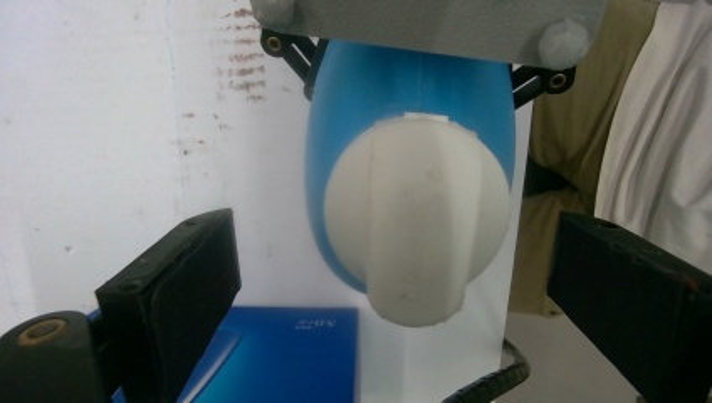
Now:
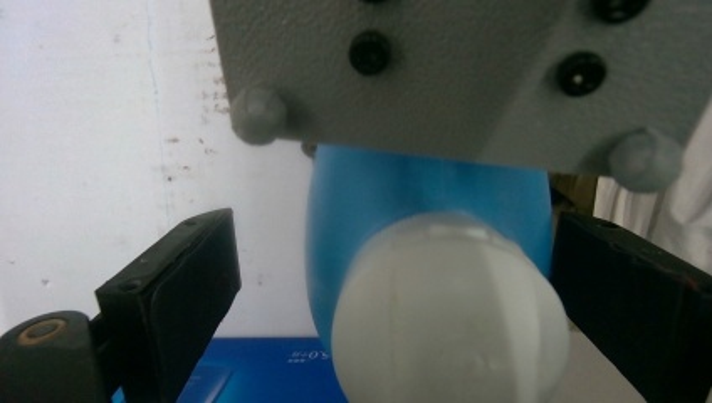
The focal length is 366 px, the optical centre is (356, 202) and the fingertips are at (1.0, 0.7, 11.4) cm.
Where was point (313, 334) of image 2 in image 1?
[317, 304]
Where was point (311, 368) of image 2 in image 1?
[317, 334]
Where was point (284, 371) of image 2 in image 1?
[291, 336]
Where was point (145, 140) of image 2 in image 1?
[162, 114]
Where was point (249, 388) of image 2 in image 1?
[258, 350]
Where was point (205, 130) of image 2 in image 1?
[220, 106]
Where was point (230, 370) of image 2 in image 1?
[240, 334]
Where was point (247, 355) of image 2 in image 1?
[256, 321]
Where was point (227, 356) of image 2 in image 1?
[237, 323]
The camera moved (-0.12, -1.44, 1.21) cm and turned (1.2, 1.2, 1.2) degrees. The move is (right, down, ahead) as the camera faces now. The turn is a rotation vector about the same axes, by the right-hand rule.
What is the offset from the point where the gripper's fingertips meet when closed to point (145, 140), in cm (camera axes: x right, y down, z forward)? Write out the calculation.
In image 1: (162, 114)
Lens distortion: small
Corrected for the turn = (162, 114) rotated by (-1.2, -1.2, -1.2) degrees = (151, 125)
Parallax in y = 125 - 140 = -15 px
Pixels from centre = 125 - 202 = -77 px
Depth = (focal length · move down - pixels from centre · move ahead) / parallax = (366 · (-1.44) - (-77) · 1.21) / (-15) = (-527.04 - (-93.17)) / (-15) = -433.87 / (-15) = 28.9 cm
Right of the camera = (x - centre x) · depth / focal length = (145 - 356) · 28.9 / 366 = -16.7 cm
Down from the camera = (y - centre y) · depth / focal length = (140 - 202) · 28.9 / 366 = -4.9 cm
Offset = (right, down, depth) - fingertips = (-16.7, -4.9, 28.9) - (1.0, 0.7, 11.4) = (-17.7, -5.6, 17.5) cm
Would the fingertips close on that exact spot? no
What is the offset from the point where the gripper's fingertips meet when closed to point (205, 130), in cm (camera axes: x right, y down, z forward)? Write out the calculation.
In image 1: (220, 106)
Lens distortion: small
Corrected for the turn = (220, 106) rotated by (-1.2, -1.2, -1.2) degrees = (210, 116)
Parallax in y = 116 - 130 = -14 px
Pixels from centre = 116 - 202 = -86 px
Depth = (focal length · move down - pixels from centre · move ahead) / parallax = (366 · (-1.44) - (-86) · 1.21) / (-14) = (-527.04 - (-104.06)) / (-14) = -422.98 / (-14) = 30.2 cm
Right of the camera = (x - centre x) · depth / focal length = (205 - 356) · 30.2 / 366 = -12.5 cm
Down from the camera = (y - centre y) · depth / focal length = (130 - 202) · 30.2 / 366 = -5.9 cm
Offset = (right, down, depth) - fingertips = (-12.5, -5.9, 30.2) - (1.0, 0.7, 11.4) = (-13.5, -6.6, 18.8) cm
Would the fingertips close on that exact spot? no
